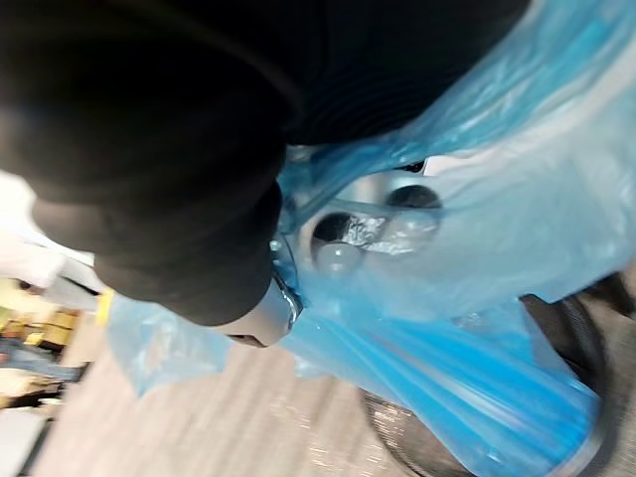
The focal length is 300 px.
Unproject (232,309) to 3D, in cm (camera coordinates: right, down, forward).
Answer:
(-2.1, 1.7, 8.4)

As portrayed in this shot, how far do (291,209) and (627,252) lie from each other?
15.5 centimetres

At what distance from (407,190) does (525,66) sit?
7.9 cm

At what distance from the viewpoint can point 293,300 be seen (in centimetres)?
11.5

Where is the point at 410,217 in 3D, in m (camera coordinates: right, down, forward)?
(0.036, -0.012, 0.105)

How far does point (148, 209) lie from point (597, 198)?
0.166m

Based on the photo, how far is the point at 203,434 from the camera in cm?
93.5

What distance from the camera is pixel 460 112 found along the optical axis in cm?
9.2

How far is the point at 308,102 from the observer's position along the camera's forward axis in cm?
6.2

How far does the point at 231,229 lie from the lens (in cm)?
6.0

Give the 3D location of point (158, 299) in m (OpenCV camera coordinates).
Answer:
(-0.036, 0.012, 0.072)

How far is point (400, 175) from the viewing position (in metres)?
0.102

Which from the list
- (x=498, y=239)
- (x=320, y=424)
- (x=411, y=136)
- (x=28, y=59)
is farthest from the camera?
(x=320, y=424)

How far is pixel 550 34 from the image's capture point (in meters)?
0.088

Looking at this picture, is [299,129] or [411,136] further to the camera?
[411,136]

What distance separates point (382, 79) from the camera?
0.062 m

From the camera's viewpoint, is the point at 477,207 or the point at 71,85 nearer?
the point at 71,85

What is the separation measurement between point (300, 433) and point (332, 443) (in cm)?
10.1

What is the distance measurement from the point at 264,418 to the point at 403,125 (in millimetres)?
890

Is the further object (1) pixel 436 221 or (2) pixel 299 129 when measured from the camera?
(1) pixel 436 221

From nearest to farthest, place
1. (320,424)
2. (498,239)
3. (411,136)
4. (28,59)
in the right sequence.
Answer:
1. (28,59)
2. (411,136)
3. (498,239)
4. (320,424)

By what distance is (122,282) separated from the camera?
6.5 centimetres

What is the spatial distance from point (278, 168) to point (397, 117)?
0.037 meters
